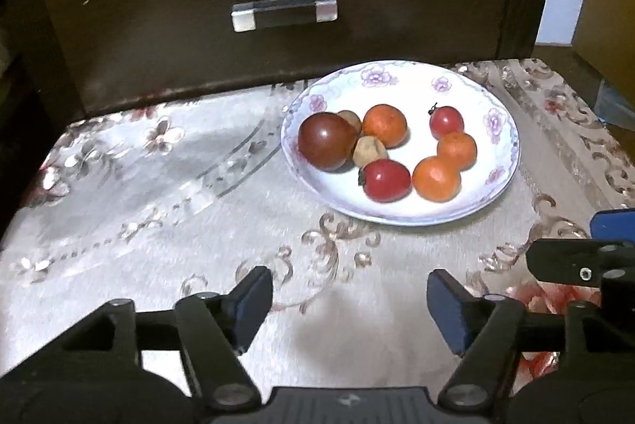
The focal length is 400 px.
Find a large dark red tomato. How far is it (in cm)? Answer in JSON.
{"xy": [327, 140], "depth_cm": 26.6}
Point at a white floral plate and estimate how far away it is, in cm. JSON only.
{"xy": [474, 101], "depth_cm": 32.6}
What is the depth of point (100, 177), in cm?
30.0
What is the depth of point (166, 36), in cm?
31.5
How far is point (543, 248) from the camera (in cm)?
15.6
